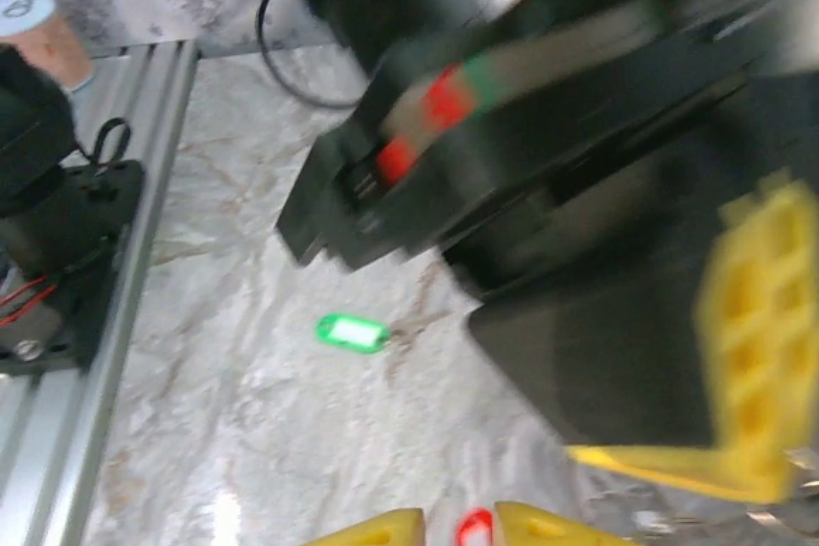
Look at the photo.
### Moving forward 500 millimetres along where it's aimed, does the hand stay short of the metal strip at column 58, row 442?
Nope

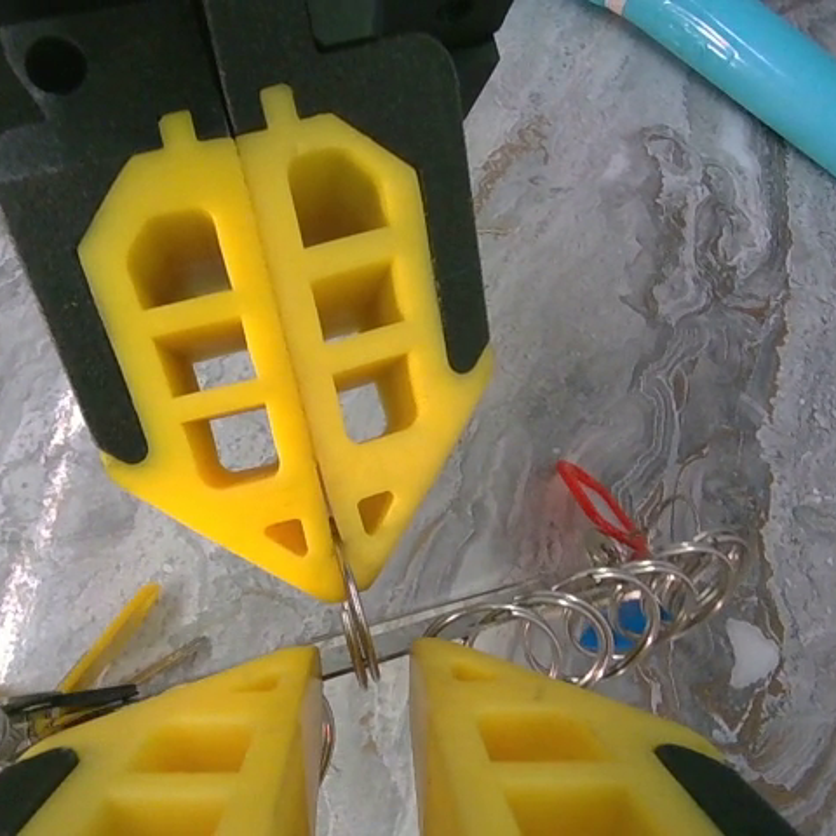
### Moving forward 400 millimetres along where it's aimed, does the hand stay short of the teal tube at column 781, row 77?
Nope

